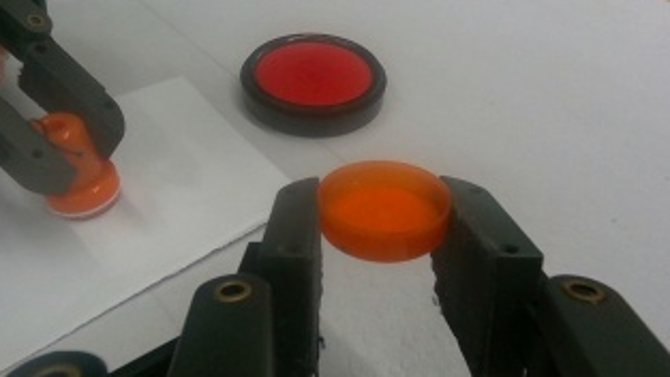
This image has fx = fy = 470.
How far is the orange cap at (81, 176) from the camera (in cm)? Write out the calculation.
True span ~ 3.5 cm
Endpoints: (72, 115), (87, 217)
Span in the image = sqrt((87 - 72)**2 + (217 - 115)**2) = 103 px
Distance from the camera = focal length * true span / span in the image = 470 * 3.5 / 103 = 16.0 cm
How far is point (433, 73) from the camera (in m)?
0.249
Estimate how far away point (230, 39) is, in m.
0.260
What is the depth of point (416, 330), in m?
0.148
